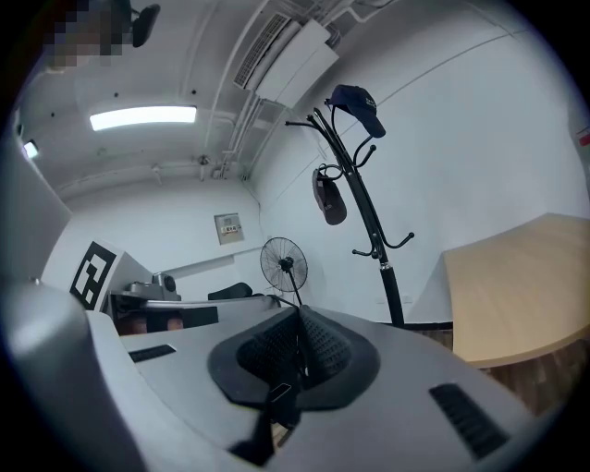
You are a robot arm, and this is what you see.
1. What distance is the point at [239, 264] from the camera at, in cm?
247.7 centimeters.
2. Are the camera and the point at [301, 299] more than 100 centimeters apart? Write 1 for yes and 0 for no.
1
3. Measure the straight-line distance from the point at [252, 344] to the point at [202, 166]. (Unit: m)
2.893 meters.
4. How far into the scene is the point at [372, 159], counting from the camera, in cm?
111.1 centimeters.
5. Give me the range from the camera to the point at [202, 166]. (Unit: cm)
207.7 centimeters.
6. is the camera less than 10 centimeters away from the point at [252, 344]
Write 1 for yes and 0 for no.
1
